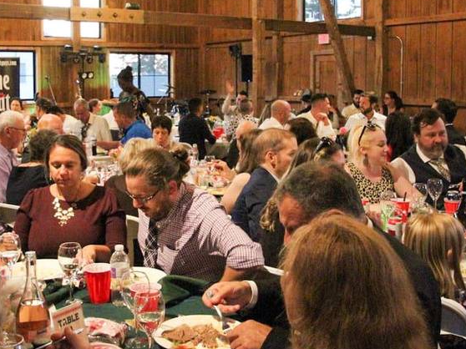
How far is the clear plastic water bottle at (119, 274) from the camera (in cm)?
244.3
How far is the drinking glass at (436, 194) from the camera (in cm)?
370.3
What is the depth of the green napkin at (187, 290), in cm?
244.3
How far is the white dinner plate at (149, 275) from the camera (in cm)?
262.1
